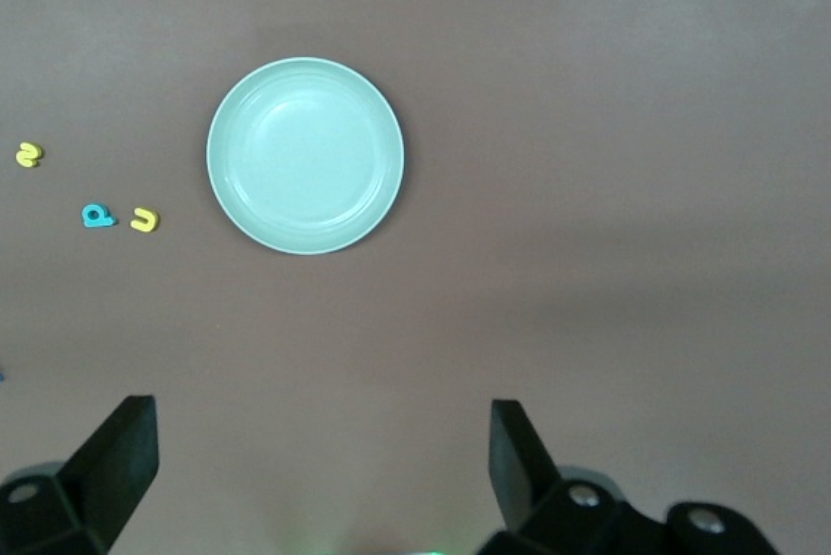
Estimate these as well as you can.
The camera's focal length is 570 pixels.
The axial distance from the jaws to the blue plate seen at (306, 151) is 435 mm.
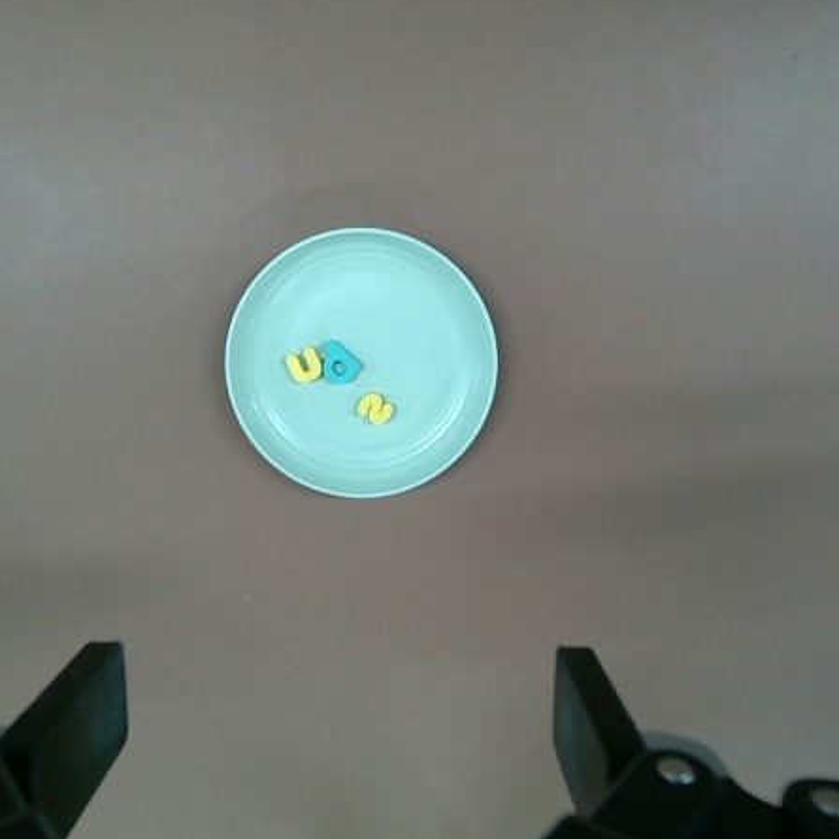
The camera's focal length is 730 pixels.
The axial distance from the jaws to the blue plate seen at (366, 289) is 390 mm.
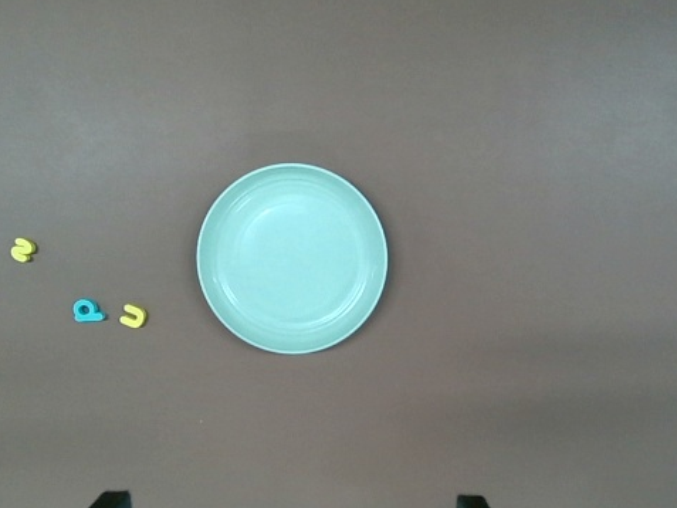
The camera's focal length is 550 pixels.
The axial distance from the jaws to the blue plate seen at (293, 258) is 436 mm.
